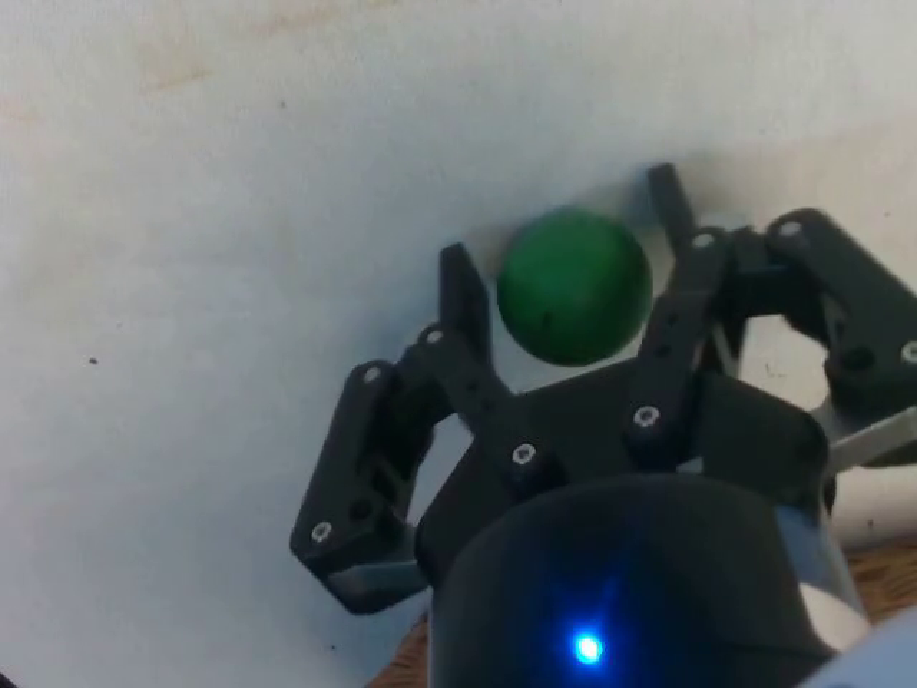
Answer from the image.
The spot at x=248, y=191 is 0 inches above the table.
